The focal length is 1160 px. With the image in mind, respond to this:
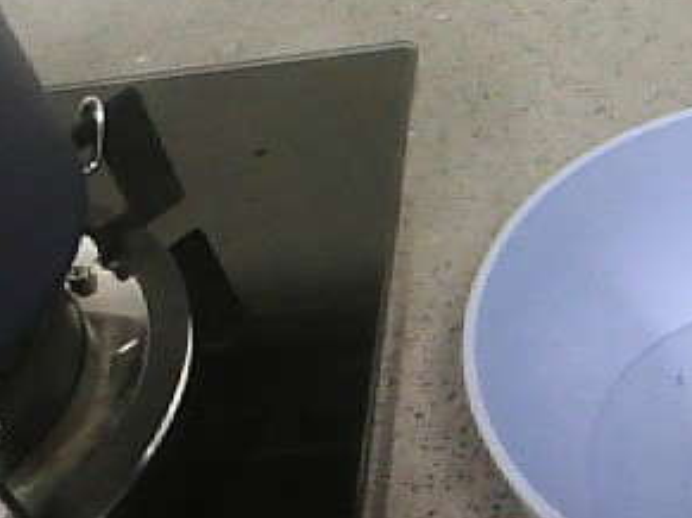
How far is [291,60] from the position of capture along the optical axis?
0.491 m

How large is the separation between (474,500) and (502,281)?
0.074 metres

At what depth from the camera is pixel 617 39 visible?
45.5 centimetres

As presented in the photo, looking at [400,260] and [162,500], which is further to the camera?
[400,260]

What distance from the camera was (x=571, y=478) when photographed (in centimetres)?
30.2

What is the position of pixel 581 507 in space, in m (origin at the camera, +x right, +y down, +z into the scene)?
(0.062, 0.065, 0.300)

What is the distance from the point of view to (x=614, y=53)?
0.449 meters

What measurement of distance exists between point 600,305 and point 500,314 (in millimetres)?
49

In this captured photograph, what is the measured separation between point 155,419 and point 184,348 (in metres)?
0.028

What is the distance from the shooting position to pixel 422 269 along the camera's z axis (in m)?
0.393

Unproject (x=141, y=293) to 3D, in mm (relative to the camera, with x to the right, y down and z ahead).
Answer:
(-69, 12, 400)

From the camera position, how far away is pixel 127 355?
382mm

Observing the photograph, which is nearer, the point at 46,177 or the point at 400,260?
the point at 46,177

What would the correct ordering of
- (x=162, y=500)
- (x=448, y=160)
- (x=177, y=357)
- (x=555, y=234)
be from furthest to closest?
(x=448, y=160), (x=177, y=357), (x=162, y=500), (x=555, y=234)

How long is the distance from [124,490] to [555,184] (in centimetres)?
15.5

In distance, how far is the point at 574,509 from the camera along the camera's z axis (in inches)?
11.62

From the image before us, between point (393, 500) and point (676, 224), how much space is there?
0.112 metres

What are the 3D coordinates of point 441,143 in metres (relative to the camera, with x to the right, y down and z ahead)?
(0.036, -0.043, 0.438)

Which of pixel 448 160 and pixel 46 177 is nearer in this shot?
pixel 46 177

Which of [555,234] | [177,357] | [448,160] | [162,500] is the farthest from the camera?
[448,160]

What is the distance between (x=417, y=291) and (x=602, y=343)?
8.2 centimetres

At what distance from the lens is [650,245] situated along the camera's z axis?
320mm

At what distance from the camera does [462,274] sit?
0.386 meters
